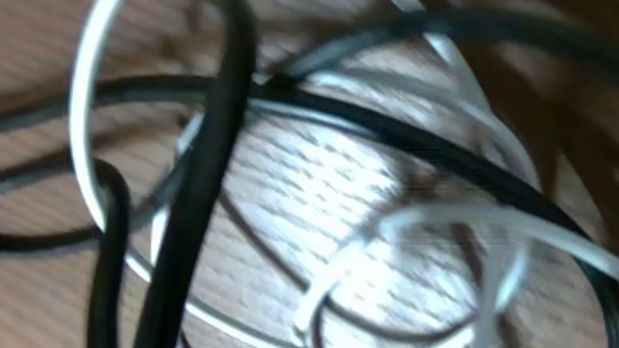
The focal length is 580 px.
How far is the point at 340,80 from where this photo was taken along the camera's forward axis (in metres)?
0.11

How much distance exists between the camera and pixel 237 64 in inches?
4.28

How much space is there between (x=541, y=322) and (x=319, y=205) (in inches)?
1.98

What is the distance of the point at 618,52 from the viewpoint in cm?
8.4

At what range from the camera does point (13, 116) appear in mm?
143

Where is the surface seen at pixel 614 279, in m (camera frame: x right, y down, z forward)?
(0.055, 0.019, 0.096)

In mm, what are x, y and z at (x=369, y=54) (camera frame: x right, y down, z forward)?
(11, -21, 102)

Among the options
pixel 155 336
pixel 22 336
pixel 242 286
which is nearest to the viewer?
pixel 155 336

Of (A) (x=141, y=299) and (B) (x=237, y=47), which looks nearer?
(B) (x=237, y=47)

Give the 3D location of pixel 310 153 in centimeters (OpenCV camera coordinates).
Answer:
(0.1, -0.4, 11.5)

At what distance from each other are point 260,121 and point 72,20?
1.73 inches

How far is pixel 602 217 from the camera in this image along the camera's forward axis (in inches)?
3.72

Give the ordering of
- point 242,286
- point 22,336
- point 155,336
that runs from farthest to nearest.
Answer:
point 22,336, point 242,286, point 155,336

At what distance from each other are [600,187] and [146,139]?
92mm

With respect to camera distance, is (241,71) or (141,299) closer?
(241,71)

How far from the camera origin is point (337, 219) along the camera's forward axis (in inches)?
4.63

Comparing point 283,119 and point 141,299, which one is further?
point 141,299

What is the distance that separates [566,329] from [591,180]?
31 millimetres

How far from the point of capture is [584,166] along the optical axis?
0.09 meters

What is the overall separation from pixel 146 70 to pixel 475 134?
0.220 feet

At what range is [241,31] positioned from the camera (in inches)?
4.26

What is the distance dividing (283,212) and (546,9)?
0.211ft

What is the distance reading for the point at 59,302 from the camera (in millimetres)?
166
